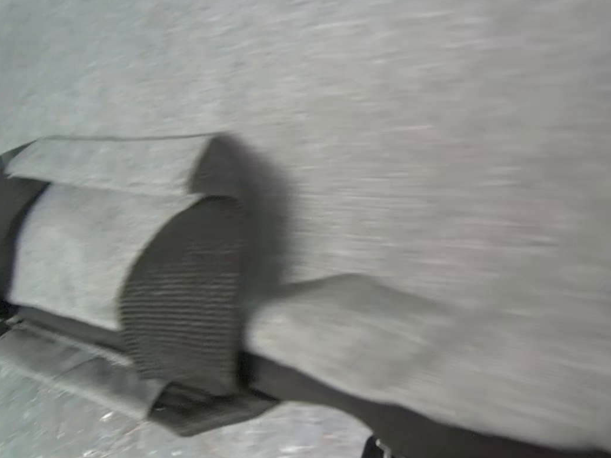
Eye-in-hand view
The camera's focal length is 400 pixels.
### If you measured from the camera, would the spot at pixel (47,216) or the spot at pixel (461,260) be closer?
spot at pixel (461,260)

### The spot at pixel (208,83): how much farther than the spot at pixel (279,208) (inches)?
1.2

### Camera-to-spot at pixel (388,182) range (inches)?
3.4

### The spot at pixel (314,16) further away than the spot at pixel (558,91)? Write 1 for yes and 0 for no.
1

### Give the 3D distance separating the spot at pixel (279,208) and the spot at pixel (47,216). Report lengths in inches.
4.2

